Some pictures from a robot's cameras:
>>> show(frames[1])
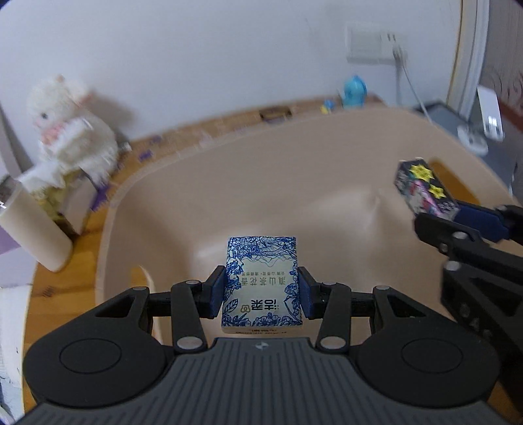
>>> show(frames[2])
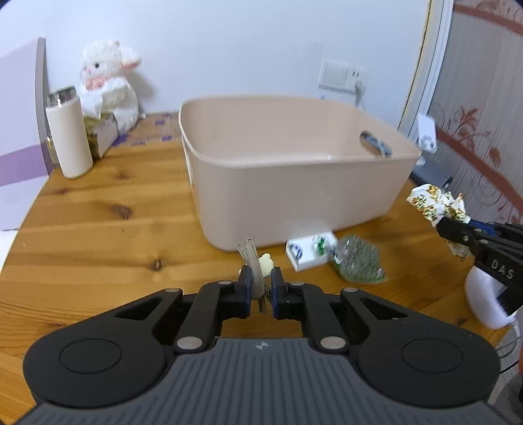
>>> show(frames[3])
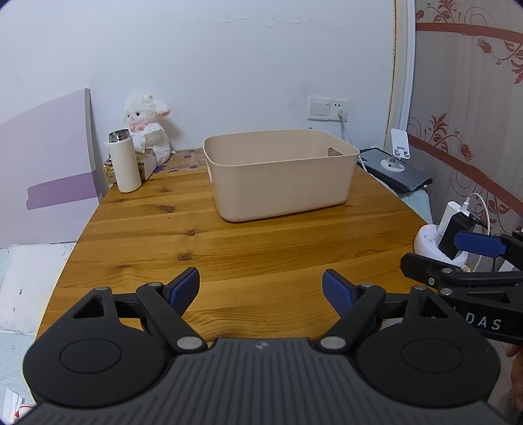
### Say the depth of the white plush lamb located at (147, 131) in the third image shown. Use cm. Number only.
62.2

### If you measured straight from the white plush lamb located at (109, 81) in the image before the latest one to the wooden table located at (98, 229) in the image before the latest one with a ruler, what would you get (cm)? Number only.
33.8

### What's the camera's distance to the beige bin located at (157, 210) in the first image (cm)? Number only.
20.2

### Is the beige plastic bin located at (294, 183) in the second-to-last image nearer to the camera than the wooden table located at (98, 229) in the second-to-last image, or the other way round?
beige plastic bin

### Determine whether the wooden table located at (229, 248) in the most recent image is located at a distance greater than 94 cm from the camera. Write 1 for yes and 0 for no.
0

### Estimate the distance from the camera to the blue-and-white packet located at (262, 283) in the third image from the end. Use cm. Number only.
13.4

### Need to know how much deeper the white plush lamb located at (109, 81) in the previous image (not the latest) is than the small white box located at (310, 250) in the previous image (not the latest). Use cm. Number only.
12.1

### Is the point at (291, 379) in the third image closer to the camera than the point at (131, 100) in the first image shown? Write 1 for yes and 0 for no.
1

